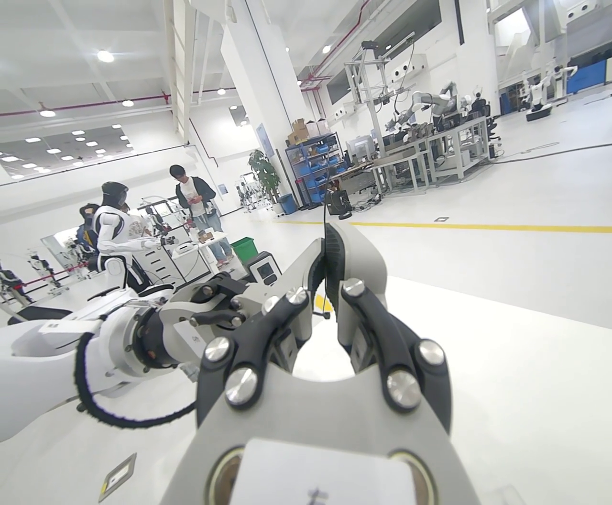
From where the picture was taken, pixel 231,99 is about 238 in away.
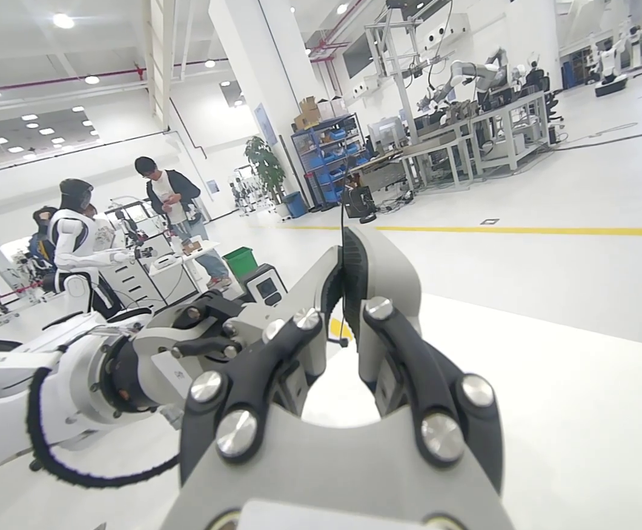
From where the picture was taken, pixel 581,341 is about 13 in away.
